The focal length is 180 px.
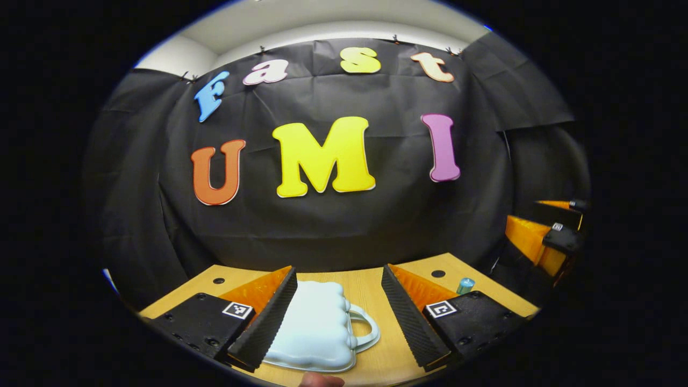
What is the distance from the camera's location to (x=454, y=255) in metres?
0.577

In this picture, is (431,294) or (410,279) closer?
(431,294)

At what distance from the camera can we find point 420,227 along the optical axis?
1.842ft

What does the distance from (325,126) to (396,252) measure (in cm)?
55.9

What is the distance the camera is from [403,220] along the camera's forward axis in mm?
554

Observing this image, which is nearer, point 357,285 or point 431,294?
point 431,294

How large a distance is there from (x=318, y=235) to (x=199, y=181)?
56.1 centimetres

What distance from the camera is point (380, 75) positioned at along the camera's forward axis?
0.515 meters

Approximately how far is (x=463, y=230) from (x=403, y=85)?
2.362 feet

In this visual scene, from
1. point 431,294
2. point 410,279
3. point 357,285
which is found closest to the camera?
point 431,294

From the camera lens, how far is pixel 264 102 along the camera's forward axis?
512 millimetres

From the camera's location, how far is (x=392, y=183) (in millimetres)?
534

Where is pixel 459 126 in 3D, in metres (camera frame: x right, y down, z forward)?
(0.492, -0.332, 0.539)

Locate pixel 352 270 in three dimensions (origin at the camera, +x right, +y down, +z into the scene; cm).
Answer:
(3.3, 30.7, 56.2)

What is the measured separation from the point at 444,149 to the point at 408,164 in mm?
179

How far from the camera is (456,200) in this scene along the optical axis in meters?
0.563

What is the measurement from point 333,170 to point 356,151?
99 millimetres

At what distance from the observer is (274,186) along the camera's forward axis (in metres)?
0.540

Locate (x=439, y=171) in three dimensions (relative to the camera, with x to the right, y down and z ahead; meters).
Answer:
(0.345, -0.096, 0.537)

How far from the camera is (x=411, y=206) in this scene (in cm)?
54.9

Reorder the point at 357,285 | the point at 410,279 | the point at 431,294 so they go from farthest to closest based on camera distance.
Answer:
the point at 357,285 → the point at 410,279 → the point at 431,294

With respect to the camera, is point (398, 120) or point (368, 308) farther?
point (398, 120)

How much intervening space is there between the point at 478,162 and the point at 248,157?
0.923 meters
